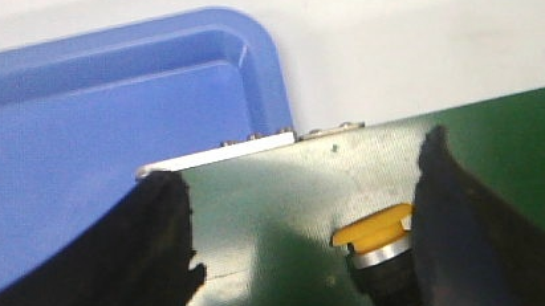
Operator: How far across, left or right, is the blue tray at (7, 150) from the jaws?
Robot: Something like 16.1 cm left.
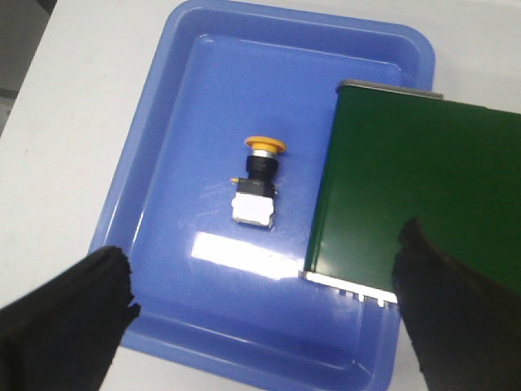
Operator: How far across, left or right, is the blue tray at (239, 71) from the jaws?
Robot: Something like 1.7 cm left.
